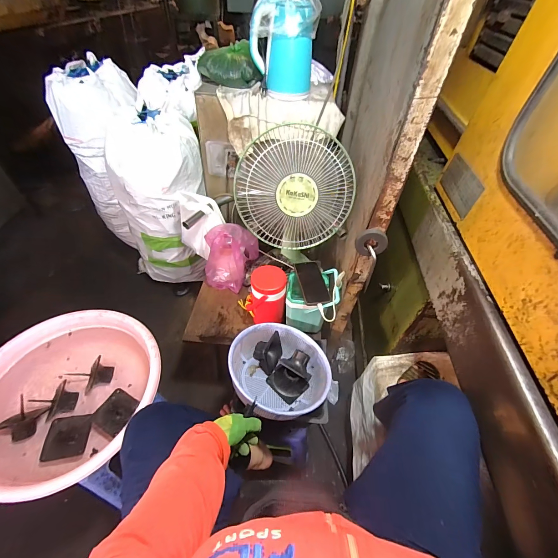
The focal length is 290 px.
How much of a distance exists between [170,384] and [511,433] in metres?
1.294

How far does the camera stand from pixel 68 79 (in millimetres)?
1176

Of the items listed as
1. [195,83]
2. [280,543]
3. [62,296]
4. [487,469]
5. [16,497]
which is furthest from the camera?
[62,296]

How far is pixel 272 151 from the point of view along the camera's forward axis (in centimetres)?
76.1

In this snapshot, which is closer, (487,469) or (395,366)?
(487,469)

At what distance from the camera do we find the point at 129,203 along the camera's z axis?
1137 mm

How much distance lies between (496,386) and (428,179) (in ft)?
2.063

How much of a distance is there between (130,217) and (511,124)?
125.8 centimetres

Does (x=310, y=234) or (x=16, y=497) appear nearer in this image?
(x=16, y=497)

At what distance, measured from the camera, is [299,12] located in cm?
83.4

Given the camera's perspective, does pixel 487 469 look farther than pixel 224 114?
No

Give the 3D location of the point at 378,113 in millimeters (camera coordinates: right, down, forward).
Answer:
(320, -530, 927)

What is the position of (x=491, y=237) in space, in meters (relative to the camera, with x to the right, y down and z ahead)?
(0.426, -0.083, 0.580)

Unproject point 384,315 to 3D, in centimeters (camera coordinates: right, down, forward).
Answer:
(38.2, 13.1, 104.4)

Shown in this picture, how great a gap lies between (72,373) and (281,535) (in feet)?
2.572

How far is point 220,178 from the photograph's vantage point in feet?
3.983

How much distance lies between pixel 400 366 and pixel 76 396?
95.9 centimetres

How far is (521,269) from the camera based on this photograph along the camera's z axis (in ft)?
1.638

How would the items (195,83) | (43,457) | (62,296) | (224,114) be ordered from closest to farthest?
(43,457)
(224,114)
(195,83)
(62,296)

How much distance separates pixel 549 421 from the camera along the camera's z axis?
41.4 cm

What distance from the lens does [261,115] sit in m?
1.029

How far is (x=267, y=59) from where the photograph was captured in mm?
957

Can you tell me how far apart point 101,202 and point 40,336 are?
36.91 inches
